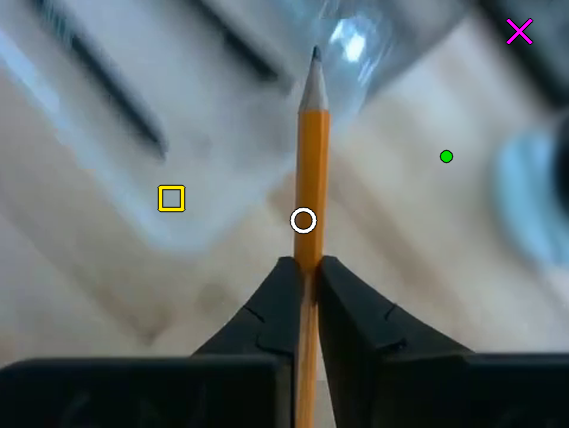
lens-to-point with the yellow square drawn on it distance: 17.4 cm
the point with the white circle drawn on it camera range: 9.7 cm
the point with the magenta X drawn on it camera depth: 31.8 cm
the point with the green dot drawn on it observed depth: 26.8 cm
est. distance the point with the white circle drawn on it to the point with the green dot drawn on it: 20.6 cm
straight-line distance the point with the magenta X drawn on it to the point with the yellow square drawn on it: 31.9 cm
